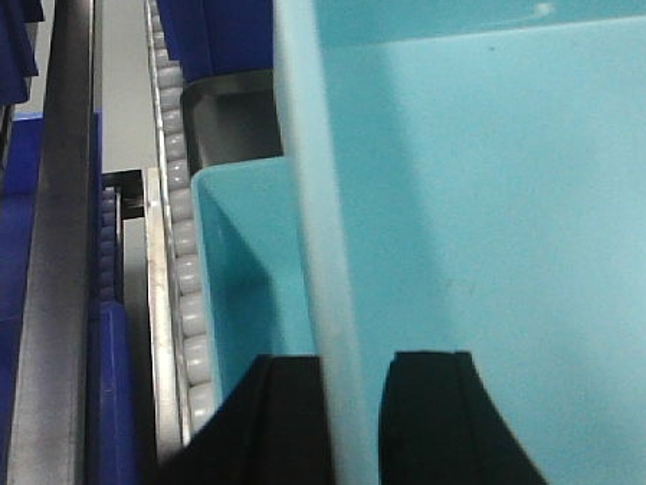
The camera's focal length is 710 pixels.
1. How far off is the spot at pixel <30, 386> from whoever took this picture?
43.1 centimeters
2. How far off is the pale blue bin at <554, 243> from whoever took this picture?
20.8 centimeters
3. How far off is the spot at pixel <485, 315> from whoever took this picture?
20.7 centimeters
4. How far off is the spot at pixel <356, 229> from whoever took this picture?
21.4 centimeters
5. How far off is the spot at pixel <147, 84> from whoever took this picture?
71.4 centimeters
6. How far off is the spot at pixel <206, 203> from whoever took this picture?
39.9 centimeters
